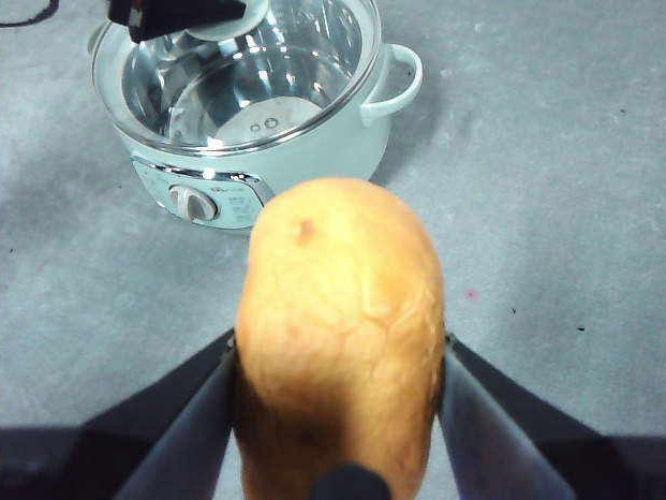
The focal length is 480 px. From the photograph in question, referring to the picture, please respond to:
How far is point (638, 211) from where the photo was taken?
0.431 metres

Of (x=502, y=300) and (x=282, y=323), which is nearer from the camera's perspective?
(x=282, y=323)

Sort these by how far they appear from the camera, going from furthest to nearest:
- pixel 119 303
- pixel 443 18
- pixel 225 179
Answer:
pixel 443 18
pixel 119 303
pixel 225 179

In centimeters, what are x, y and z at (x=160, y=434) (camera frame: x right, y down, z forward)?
(-2.8, 3.0, 8.0)

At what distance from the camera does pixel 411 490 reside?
0.341 feet

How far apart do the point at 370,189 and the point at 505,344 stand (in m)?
0.318

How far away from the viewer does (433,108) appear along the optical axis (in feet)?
1.694

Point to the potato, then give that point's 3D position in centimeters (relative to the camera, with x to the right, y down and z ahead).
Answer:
[338,335], at (0.1, 1.7, 9.5)

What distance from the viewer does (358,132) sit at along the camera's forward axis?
1.276 feet

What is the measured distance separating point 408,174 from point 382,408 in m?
0.404

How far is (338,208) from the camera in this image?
107 mm

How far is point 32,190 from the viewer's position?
0.526 m

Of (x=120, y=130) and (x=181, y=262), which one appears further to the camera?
(x=181, y=262)

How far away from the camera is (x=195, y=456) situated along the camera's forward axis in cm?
9.5

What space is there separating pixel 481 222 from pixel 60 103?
504mm

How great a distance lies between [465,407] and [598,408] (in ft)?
1.047

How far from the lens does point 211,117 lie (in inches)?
19.52

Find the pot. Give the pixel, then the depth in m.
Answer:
(251,111), 0.514 m

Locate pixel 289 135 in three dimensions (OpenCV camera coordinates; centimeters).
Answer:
(-3.1, -8.2, 34.7)
